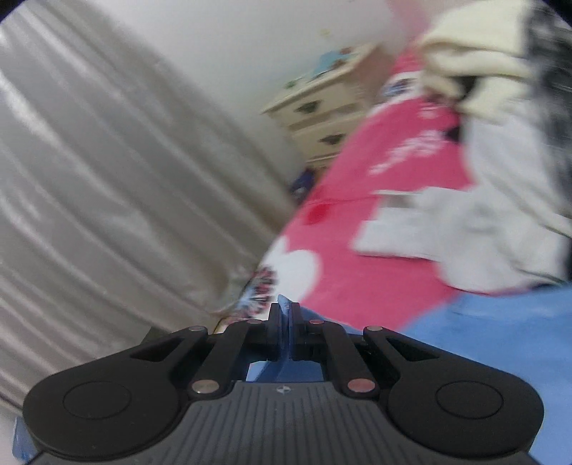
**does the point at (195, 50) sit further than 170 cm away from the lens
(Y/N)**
N

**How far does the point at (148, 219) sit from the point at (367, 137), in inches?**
about 36.6 in

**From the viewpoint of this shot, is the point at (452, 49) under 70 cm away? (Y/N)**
Y

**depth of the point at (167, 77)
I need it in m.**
about 0.983 m

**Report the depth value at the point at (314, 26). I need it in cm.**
about 99.6 cm

